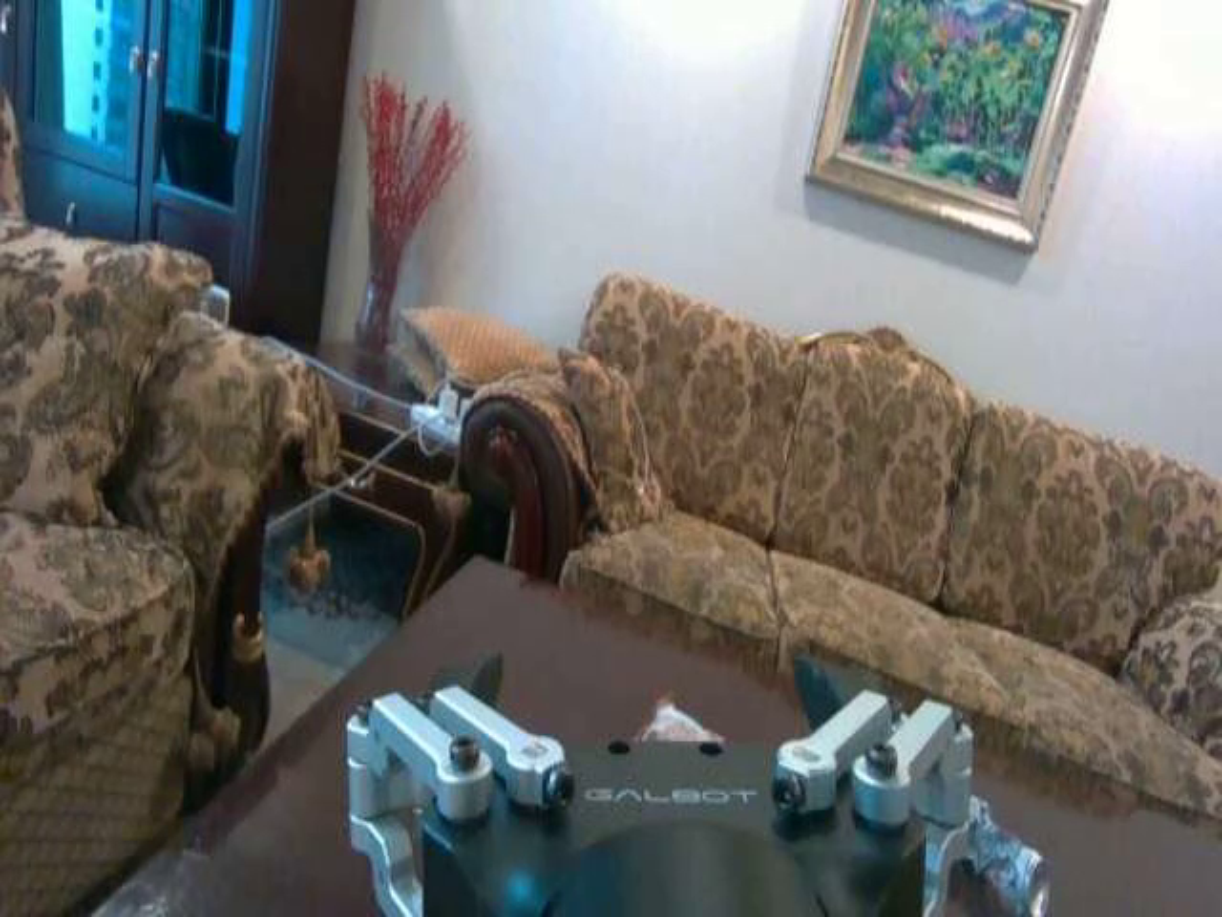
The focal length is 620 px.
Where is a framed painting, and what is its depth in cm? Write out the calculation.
Position in the image: (951, 94)
Edges: (836, 60), (1069, 126)
Apparent span = sqrt((1069 - 836)^2 + (126 - 60)^2) = 242 px
Real span ≈ 76.9 cm
Distance from the camera = focal length * real span / apparent span = 620 * 76.9 / 242 = 197.0 cm
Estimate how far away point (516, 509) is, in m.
1.542
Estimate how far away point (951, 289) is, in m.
2.166
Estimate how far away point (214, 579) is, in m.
1.023
